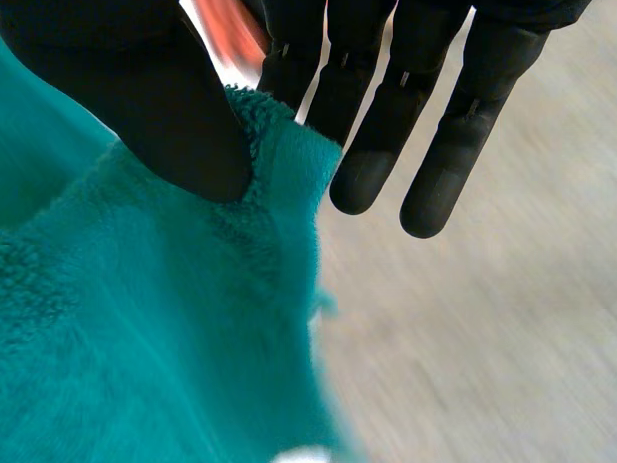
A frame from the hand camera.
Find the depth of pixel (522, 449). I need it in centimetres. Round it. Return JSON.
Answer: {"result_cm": 49}
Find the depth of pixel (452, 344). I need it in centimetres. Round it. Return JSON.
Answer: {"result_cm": 57}
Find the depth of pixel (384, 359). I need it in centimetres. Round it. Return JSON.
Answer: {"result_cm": 59}
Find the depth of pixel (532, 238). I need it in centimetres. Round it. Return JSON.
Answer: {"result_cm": 59}
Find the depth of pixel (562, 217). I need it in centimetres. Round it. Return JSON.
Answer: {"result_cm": 59}
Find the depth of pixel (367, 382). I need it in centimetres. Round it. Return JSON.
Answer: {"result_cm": 58}
